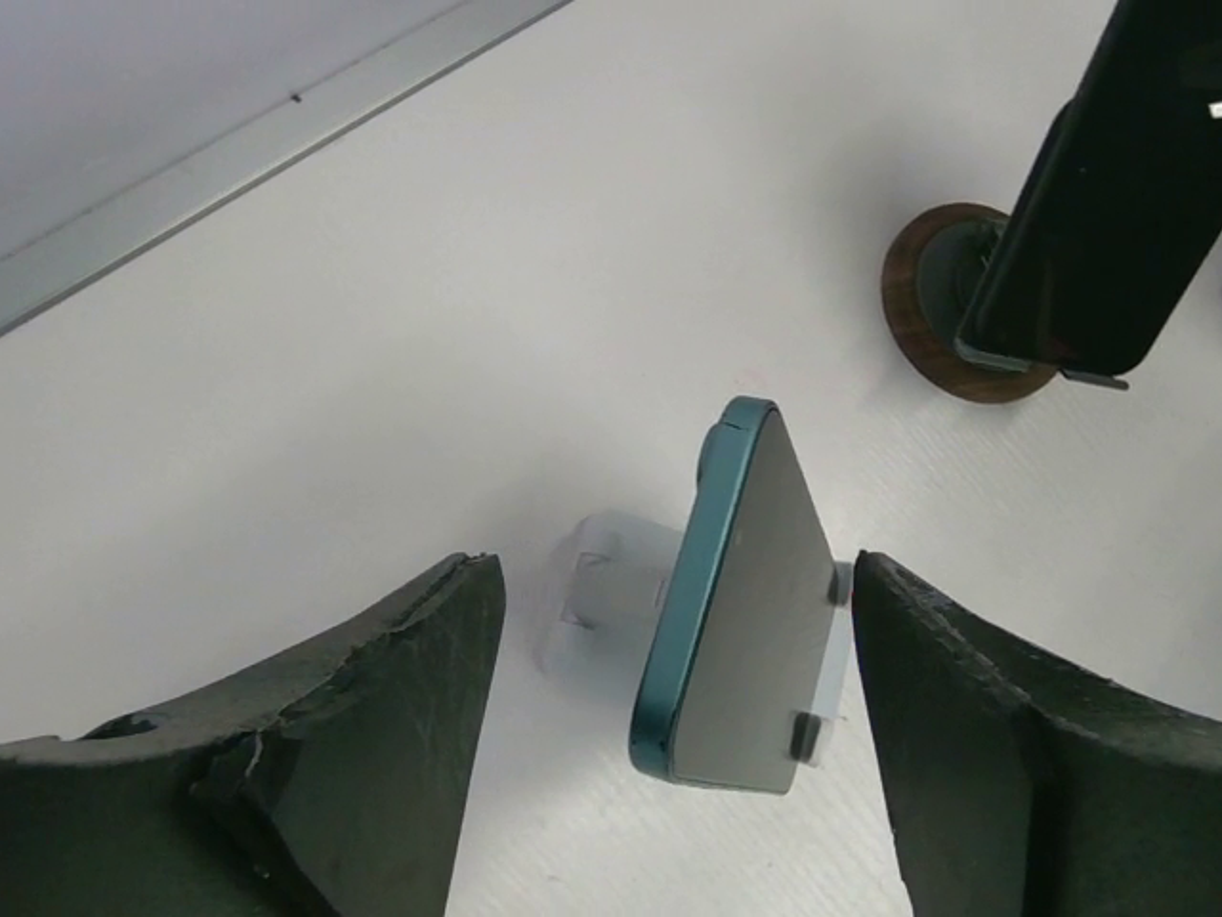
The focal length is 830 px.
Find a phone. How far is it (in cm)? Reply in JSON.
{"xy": [747, 606], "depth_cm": 16.0}
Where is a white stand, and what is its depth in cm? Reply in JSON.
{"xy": [619, 554], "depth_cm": 30.6}
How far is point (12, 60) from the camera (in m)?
0.232
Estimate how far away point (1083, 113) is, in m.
0.264
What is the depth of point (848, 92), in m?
0.384
